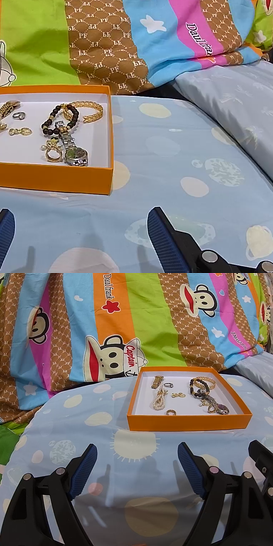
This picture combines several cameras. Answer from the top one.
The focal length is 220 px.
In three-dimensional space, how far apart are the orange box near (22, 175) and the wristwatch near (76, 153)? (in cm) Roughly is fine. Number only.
7
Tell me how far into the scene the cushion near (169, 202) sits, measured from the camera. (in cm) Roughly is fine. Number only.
20
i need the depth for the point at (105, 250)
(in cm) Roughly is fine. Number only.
15
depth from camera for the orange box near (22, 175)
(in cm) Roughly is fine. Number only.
17
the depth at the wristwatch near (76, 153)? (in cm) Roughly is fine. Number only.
23
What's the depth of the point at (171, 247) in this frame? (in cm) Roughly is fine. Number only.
8
